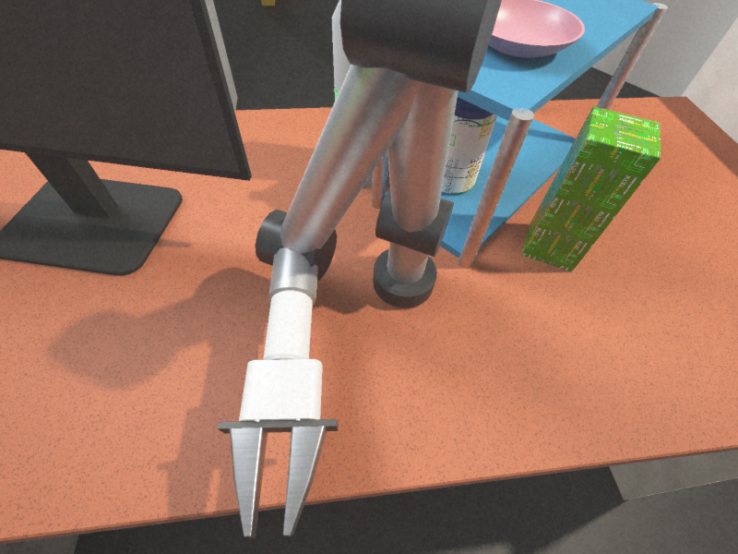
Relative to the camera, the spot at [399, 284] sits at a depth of 49 cm.
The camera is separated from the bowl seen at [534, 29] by 46 cm.
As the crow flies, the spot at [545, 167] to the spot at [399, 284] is 38 cm.
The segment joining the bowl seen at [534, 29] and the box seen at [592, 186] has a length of 20 cm.
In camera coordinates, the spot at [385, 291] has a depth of 49 cm.
